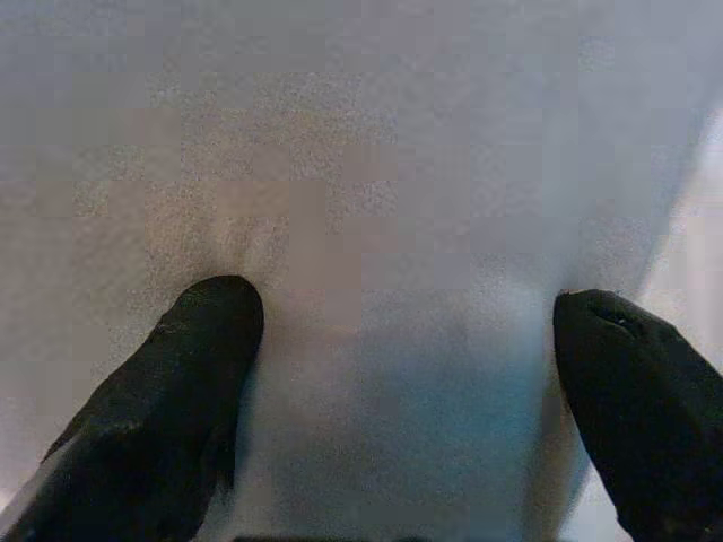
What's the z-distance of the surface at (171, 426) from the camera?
Around 0.062 m.

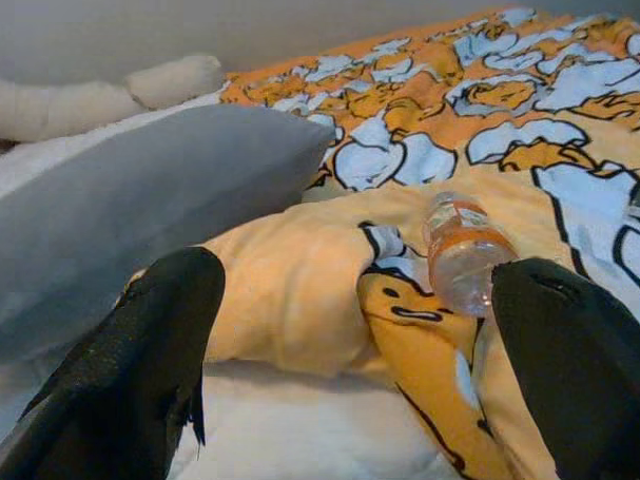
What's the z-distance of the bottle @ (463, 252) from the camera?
Around 0.265 m.

